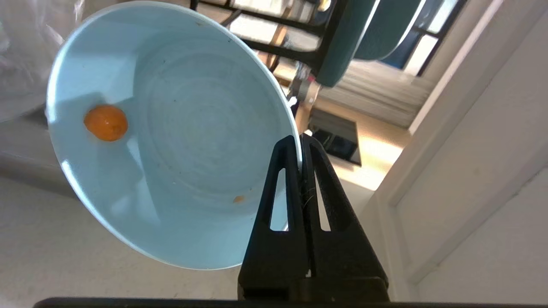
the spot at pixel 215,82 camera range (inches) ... 6
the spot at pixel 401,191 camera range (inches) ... 26
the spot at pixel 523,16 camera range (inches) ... 18
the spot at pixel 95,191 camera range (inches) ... 5
